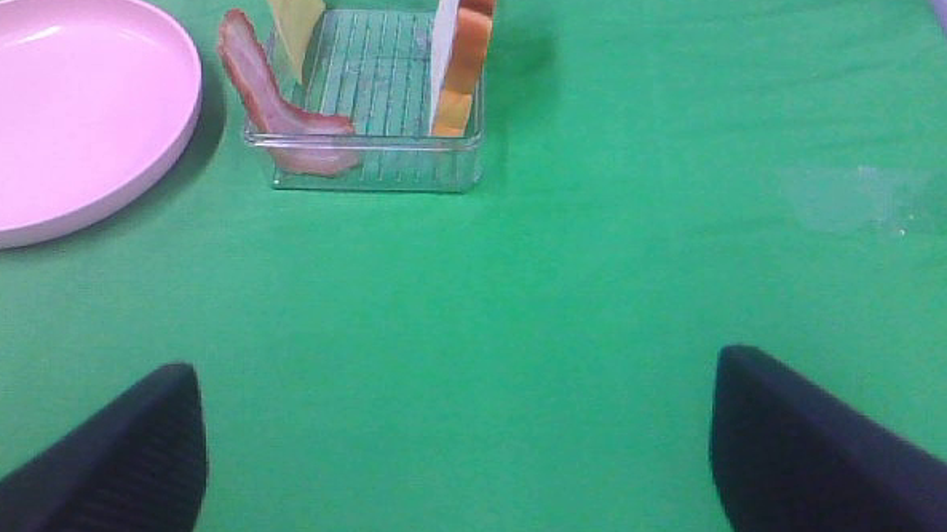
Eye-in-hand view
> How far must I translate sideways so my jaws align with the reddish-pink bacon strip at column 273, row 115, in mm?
left 91 millimeters
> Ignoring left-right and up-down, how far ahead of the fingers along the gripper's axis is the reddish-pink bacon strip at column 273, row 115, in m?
0.335 meters
